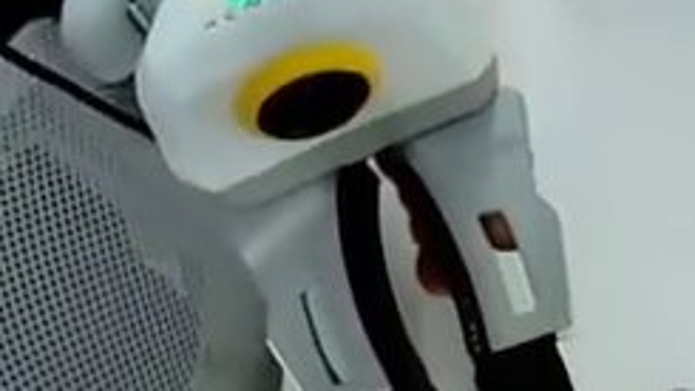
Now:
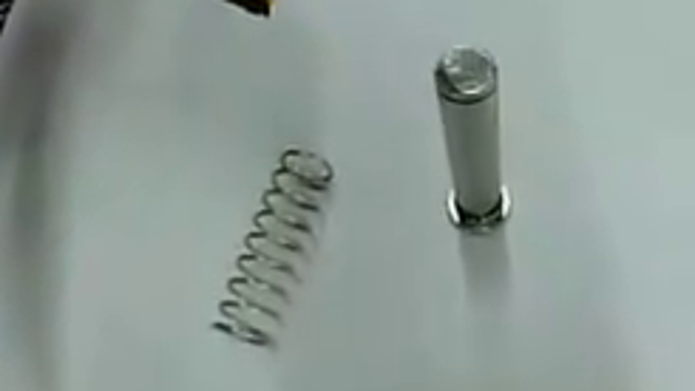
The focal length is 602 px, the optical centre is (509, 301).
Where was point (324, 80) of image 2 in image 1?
[681, 329]
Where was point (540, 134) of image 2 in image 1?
out of view
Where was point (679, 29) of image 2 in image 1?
out of view
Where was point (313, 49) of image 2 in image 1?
[668, 301]
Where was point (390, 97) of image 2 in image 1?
out of view
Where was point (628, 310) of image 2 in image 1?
out of view
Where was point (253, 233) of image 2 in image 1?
out of view
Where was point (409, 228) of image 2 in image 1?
out of view
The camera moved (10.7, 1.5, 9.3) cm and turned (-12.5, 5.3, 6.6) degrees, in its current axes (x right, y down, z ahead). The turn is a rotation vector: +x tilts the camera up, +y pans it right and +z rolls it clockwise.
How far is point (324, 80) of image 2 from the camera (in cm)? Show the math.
Same point in image 1: (681, 329)
Lens distortion: too large to triangulate
Estimated depth ≈ 17.0 cm
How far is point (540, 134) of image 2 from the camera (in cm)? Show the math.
Same point in image 1: out of view, so can't triangulate
Estimated depth ≈ 16.3 cm
